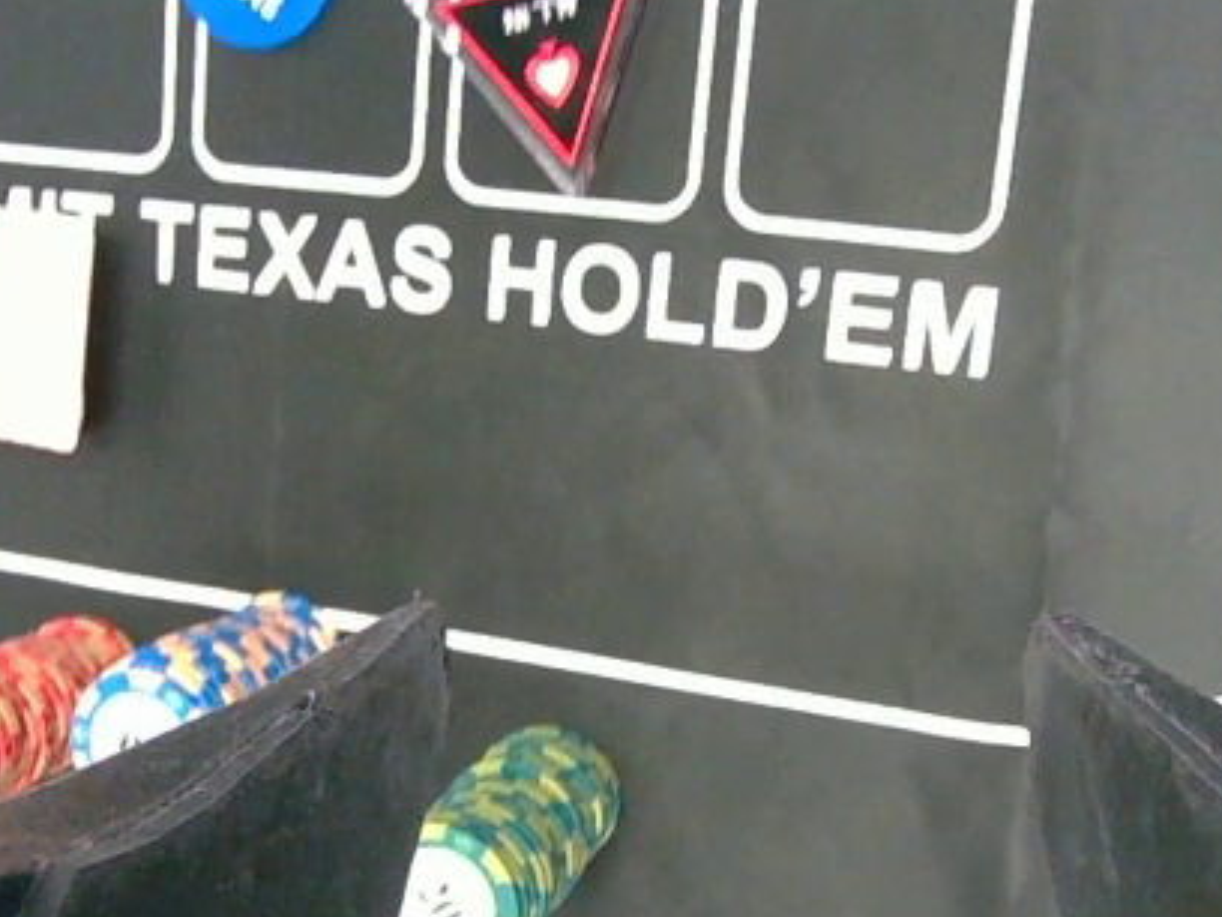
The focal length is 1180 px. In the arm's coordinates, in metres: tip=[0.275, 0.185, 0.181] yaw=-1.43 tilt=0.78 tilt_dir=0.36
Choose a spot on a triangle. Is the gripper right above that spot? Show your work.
Triangle: pixel (549, 34)
Where the gripper would land: (871, 488)
Gap right in the image ≈ -0.083 m
Gap up in the image ≈ 0.118 m
Image right, in the arm's axes = (cos(yaw), sin(yaw)) = (cos(-1.43), sin(-1.43)) = (0.140, -0.990)
Image up, in the arm's axes = (-sin(yaw), cos(yaw)) = (0.990, 0.140)
Move = gap right × image right + gap up × image up = -0.083 × (0.140, -0.990) + 0.118 × (0.990, 0.140) = (0.105, 0.099) m
Target = tip + move = (0.275, 0.185) + (0.105, 0.099) = (0.380, 0.284) m
Length of the move = √(0.105² + 0.099²) = 0.144 m
Lined up (within 0.02 m)? 0.144 ≥ 0.02, so no
